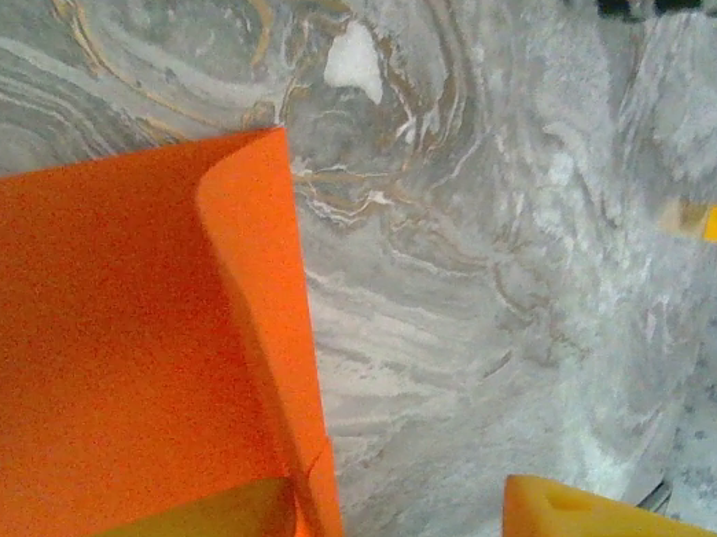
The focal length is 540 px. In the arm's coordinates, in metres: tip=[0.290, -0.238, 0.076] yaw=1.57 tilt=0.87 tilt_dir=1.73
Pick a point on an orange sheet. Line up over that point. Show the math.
Orange sheet: at (131, 364)
Going straight down, the gripper lands at: (219, 403)
Error right in the picture ≈ -0.018 m
Error up in the picture ≈ 0.016 m
Picture right, in the arm's axes = (cos(yaw), sin(yaw)) = (cos(1.57), sin(1.57)) = (0.001, 1.000)
Picture up, in the arm's axes = (-sin(yaw), cos(yaw)) = (-1.000, 0.001)
Move = error right × picture right + error up × picture up = -0.018 × (0.001, 1.000) + 0.016 × (-1.000, 0.001) = (-0.016, -0.018) m
Goal = tip + move = (0.290, -0.238) + (-0.016, -0.018) = (0.274, -0.256) m
Distance to move = √((-0.016)² + (-0.018)²) = 0.024 m
Lined up before the move (within 0.02 m)? 0.024 ≥ 0.02, so no
